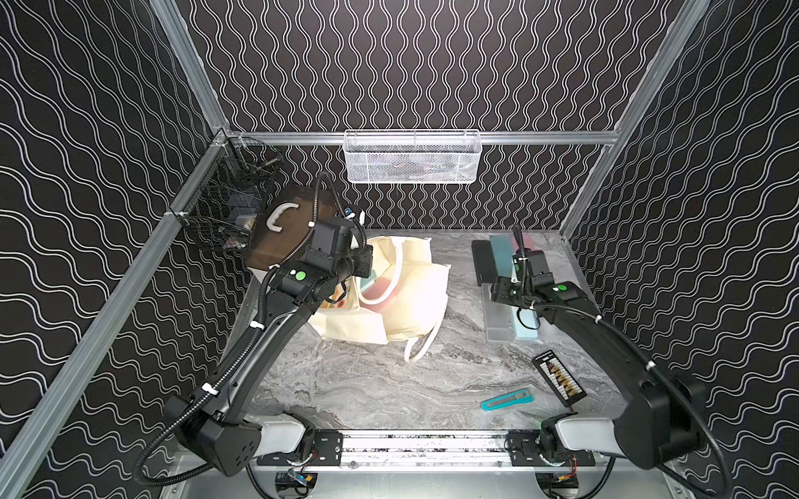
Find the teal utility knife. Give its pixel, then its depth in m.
(513, 398), 0.831 m
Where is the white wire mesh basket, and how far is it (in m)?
(367, 156), 0.864 m
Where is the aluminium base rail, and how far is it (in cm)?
(374, 446), 76.8 cm
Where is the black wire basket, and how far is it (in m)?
(224, 209), 0.947 m
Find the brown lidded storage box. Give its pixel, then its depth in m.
(288, 214), 1.013 m
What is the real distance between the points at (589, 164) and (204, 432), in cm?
121.7
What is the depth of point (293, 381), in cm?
86.4
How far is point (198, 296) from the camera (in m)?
0.844
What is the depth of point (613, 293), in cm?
98.5
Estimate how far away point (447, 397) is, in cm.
84.1
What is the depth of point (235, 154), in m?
0.968
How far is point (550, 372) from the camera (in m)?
0.863
